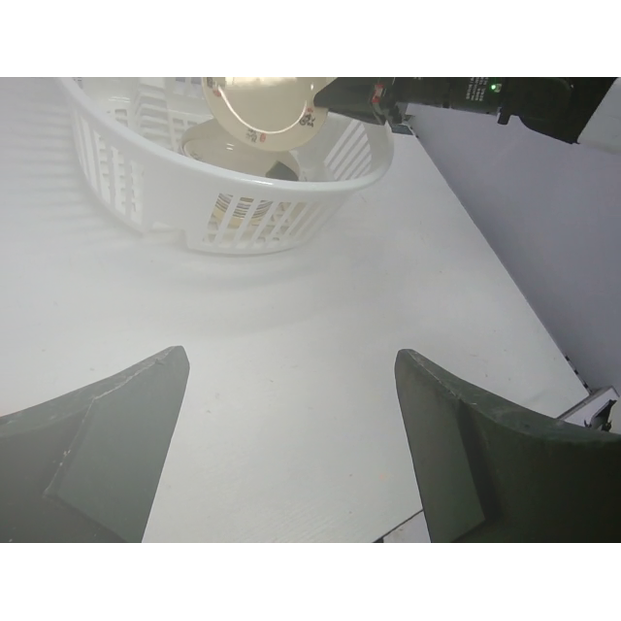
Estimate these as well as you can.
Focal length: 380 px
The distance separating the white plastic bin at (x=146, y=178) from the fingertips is 0.30 m.
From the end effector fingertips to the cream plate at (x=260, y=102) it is 0.39 m.
